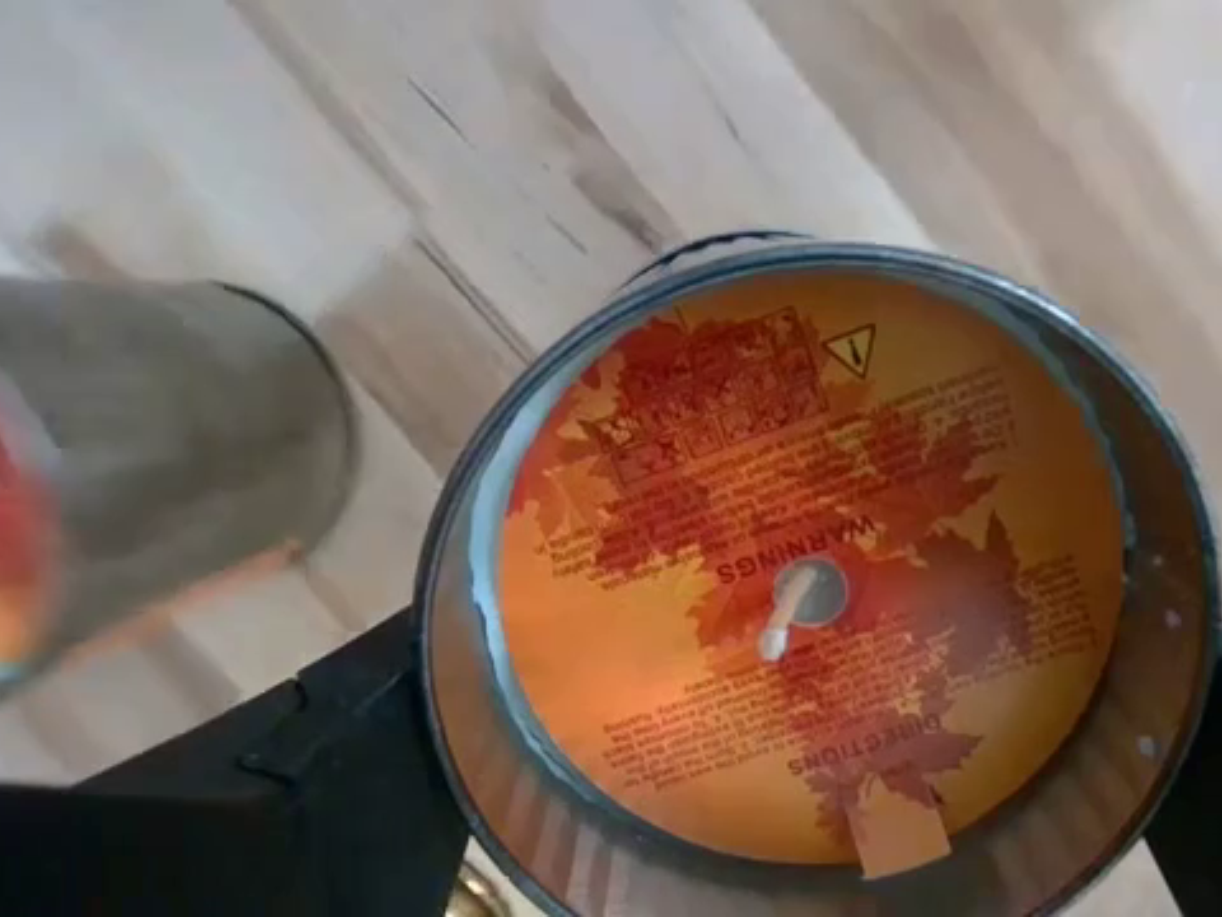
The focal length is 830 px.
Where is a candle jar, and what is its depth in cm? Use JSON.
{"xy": [818, 612], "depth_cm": 9.0}
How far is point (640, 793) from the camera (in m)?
0.095
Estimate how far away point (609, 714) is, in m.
0.092
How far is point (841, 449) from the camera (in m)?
0.085
